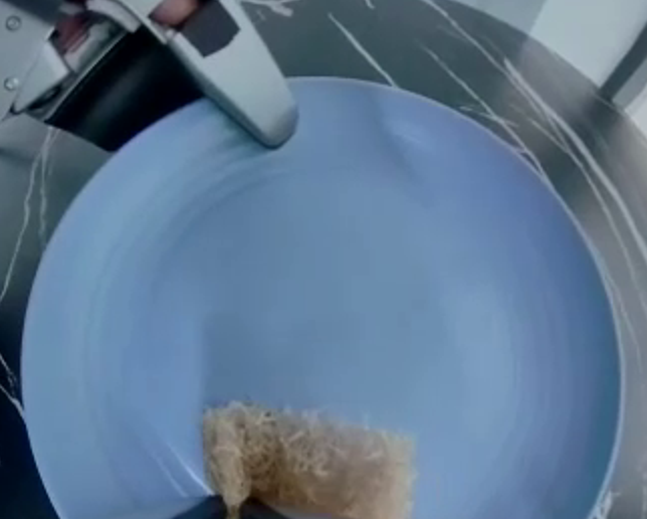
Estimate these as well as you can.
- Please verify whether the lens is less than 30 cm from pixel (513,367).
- yes
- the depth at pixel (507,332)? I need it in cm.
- 14.0 cm
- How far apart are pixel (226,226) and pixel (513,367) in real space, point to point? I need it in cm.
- 15.0 cm
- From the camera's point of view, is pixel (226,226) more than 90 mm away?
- yes
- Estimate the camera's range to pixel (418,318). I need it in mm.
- 137 mm
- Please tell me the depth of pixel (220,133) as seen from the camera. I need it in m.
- 0.150 m
